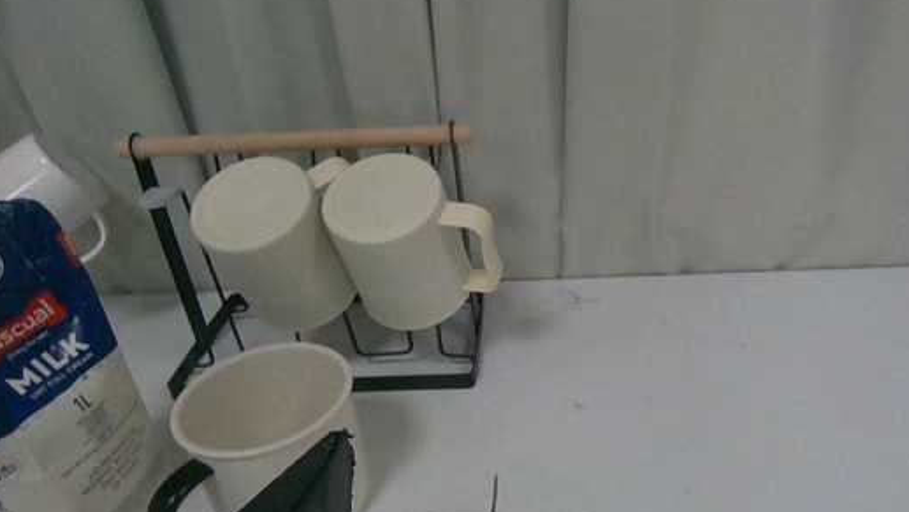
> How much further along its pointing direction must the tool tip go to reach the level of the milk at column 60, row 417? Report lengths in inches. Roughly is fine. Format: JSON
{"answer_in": 7}
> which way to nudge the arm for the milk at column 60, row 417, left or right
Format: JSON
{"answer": "left"}
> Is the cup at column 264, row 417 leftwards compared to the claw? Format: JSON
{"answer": true}
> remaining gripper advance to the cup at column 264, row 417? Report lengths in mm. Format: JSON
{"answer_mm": 253}
